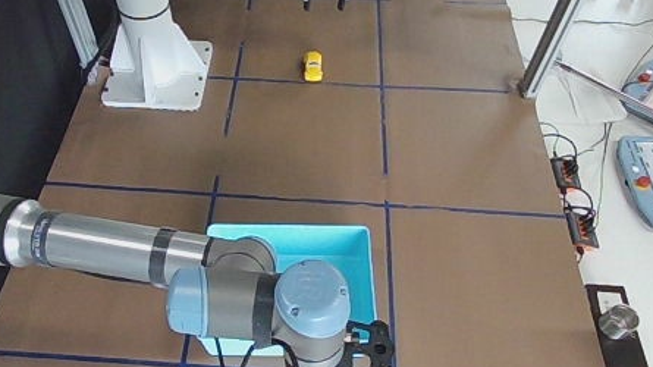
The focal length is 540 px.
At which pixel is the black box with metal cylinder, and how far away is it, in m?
(617, 319), 1.088 m
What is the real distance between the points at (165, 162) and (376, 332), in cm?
79.7
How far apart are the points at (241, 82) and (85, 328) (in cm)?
76.1
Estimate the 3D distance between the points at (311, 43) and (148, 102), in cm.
50.2
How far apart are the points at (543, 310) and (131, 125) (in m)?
1.048
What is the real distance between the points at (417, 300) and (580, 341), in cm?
31.8
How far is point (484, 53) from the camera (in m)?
1.551
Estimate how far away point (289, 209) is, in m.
1.232
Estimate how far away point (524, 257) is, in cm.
115.9
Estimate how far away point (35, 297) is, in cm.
110.8
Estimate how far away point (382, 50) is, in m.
1.556
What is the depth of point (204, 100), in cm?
142.4
